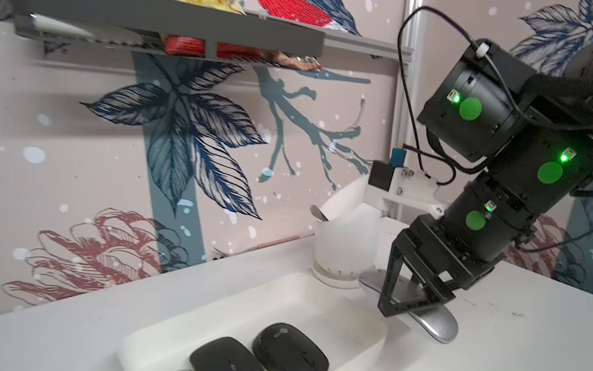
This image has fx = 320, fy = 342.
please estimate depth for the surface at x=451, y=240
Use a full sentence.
Relative to the camera, the surface at x=451, y=240 sits at a depth of 0.265 metres.
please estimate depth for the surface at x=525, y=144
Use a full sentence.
Relative to the camera, the surface at x=525, y=144 sits at a depth of 0.225 metres.
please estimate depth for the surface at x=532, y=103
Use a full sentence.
Relative to the camera, the surface at x=532, y=103 sits at a depth of 0.219 metres.
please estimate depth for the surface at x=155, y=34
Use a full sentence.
Relative to the camera, the surface at x=155, y=34 sits at a depth of 0.431 metres.
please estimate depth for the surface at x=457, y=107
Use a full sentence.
Relative to the camera, the surface at x=457, y=107 sits at a depth of 0.226 metres.
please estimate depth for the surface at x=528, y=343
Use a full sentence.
Relative to the camera, the surface at x=528, y=343 sits at a depth of 0.411 metres.
